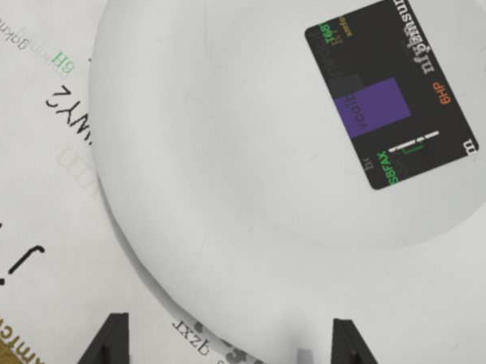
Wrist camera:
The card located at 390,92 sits 191 mm from the camera.
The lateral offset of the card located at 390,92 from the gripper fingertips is 76 mm to the right.
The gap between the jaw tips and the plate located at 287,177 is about 82 mm.
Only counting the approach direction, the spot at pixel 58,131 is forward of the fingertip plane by 75 mm.
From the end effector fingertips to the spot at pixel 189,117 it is 103 mm.
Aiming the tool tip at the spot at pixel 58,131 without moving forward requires 86 mm to the left and 68 mm up.
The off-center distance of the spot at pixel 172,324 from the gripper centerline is 27 mm to the left.
